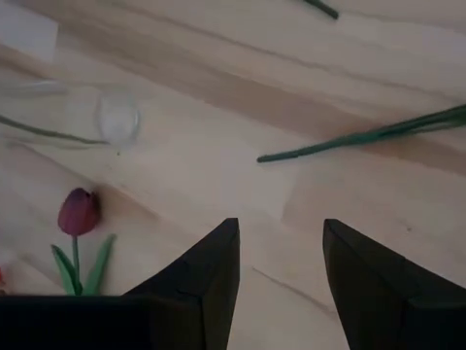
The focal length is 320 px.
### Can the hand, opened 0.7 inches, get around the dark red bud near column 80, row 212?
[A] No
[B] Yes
[A] No

